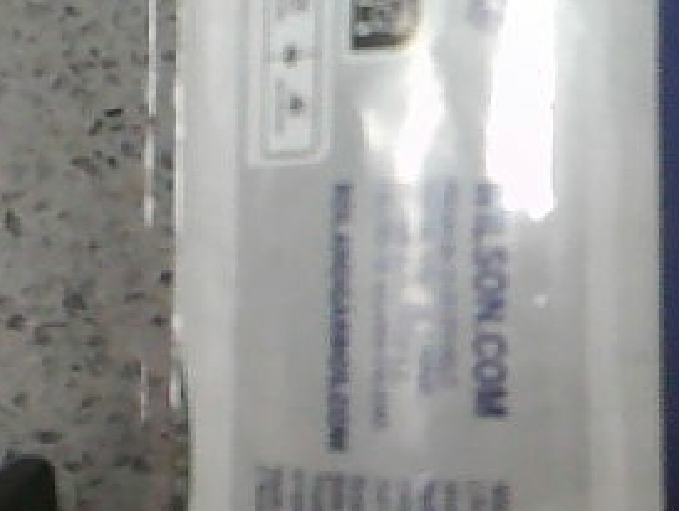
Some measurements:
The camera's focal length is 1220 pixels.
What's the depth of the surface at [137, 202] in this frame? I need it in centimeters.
approx. 15.8 centimeters
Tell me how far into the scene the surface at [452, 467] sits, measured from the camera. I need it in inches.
approx. 3.1 inches
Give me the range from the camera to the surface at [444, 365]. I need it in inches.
approx. 3.1 inches
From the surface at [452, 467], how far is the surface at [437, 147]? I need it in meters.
approx. 0.021 meters
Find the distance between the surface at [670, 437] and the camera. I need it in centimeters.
approx. 8.1 centimeters
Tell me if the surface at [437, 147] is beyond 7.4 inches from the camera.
no
